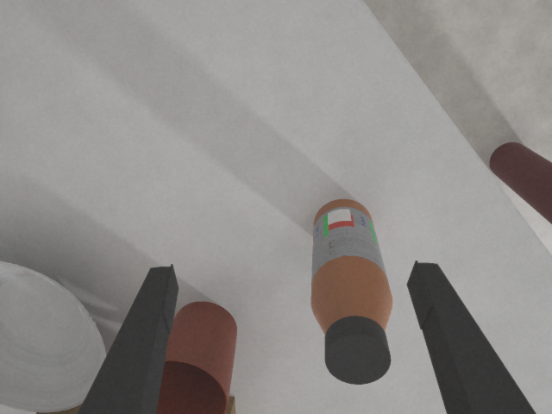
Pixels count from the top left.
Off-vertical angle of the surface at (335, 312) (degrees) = 19
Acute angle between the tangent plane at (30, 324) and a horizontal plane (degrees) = 0
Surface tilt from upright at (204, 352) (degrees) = 4
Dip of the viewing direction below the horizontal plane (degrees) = 66
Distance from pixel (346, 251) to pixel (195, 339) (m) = 0.143
